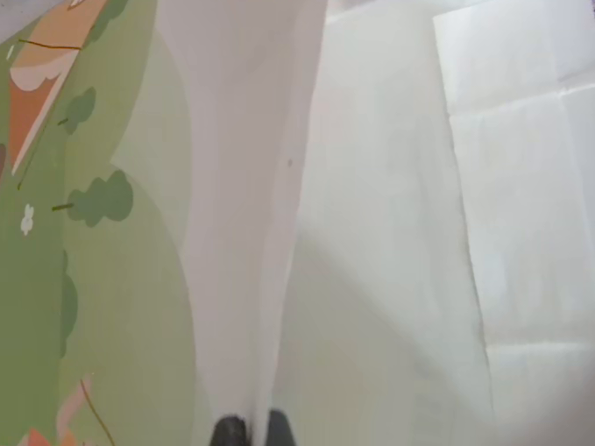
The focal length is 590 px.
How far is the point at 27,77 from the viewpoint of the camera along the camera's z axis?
206 mm

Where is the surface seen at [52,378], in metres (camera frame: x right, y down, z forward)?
(-0.065, 0.037, 0.158)

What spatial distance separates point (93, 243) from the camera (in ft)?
0.49

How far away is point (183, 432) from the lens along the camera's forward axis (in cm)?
11.4

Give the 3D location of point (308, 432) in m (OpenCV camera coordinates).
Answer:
(0.002, 0.073, 0.245)

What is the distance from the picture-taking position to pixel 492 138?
242 mm

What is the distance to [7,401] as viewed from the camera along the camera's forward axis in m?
0.18

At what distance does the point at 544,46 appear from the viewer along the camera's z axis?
233 millimetres

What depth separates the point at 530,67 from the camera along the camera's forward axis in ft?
0.77

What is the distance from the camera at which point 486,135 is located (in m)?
0.24

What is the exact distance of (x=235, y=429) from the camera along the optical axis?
93 millimetres
